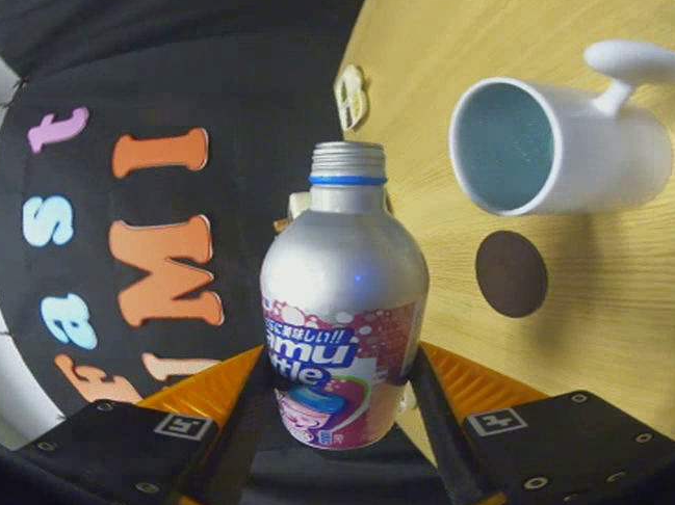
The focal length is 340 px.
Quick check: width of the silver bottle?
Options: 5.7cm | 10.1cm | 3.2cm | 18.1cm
5.7cm
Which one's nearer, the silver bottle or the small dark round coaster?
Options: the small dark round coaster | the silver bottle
the silver bottle
